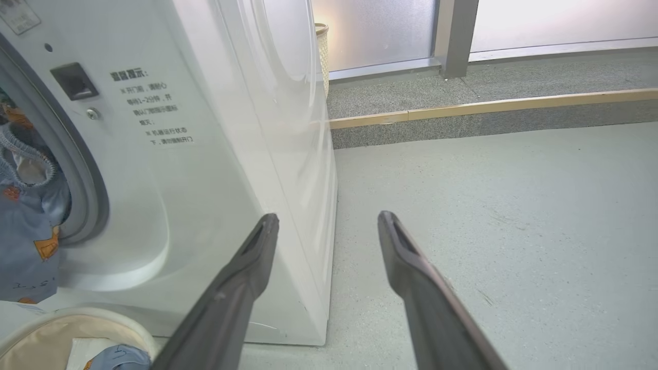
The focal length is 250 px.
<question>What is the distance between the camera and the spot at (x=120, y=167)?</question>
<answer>Approximately 0.210m</answer>
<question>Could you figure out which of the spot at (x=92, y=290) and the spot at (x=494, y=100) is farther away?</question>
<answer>The spot at (x=494, y=100)</answer>
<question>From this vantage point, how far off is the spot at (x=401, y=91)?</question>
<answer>Approximately 0.955m</answer>
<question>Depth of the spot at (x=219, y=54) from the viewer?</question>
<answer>Approximately 0.155m</answer>
